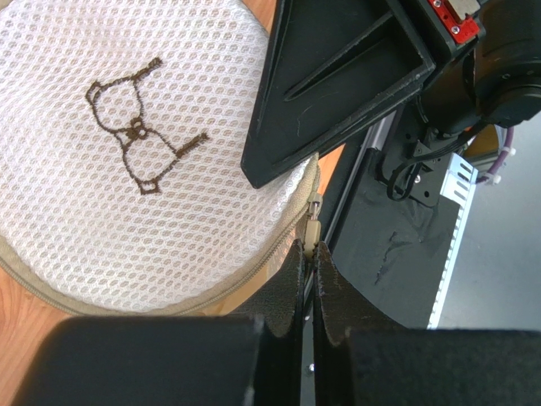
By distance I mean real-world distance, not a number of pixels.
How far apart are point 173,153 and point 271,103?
5.0 centimetres

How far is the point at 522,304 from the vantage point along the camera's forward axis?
36.6 centimetres

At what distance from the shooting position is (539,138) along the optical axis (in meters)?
0.412

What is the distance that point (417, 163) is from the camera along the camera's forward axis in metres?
0.324

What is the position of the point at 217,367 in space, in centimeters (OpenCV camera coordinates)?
(-0.4, 1.4, 3.1)

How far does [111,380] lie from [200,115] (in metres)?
0.140

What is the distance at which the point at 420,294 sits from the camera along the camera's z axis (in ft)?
1.052

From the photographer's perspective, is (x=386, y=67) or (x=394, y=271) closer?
(x=386, y=67)

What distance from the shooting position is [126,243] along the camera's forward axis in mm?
168

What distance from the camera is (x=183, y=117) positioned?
0.163 meters

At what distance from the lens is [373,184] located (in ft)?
1.050

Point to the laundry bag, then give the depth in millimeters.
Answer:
(73,220), 173 millimeters

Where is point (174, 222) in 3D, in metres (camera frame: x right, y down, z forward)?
(-0.041, 0.008, 0.165)

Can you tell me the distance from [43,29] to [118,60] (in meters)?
0.039

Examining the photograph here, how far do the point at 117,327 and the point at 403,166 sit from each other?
318 millimetres

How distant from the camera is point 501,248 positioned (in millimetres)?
365

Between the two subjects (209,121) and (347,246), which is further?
(347,246)

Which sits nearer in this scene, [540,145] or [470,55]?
[470,55]
